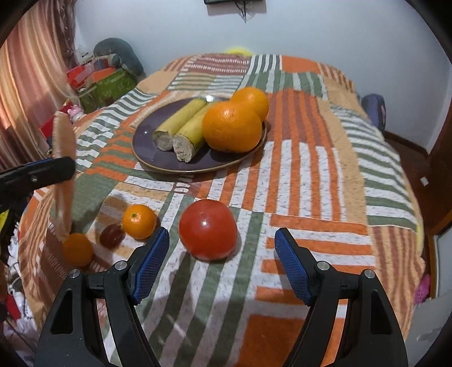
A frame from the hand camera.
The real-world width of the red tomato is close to 4.3 centimetres.
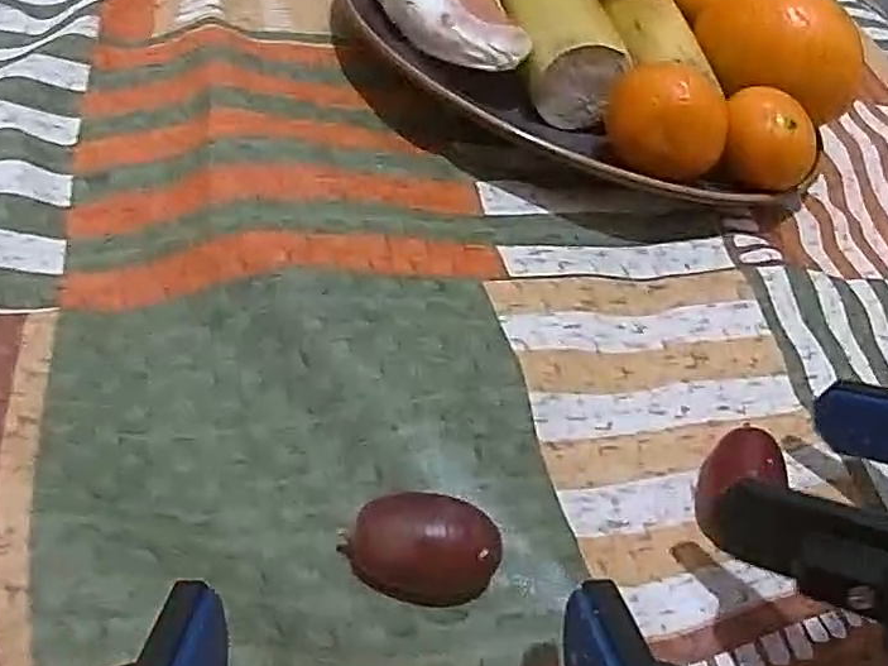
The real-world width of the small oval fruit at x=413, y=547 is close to 2.8 centimetres.
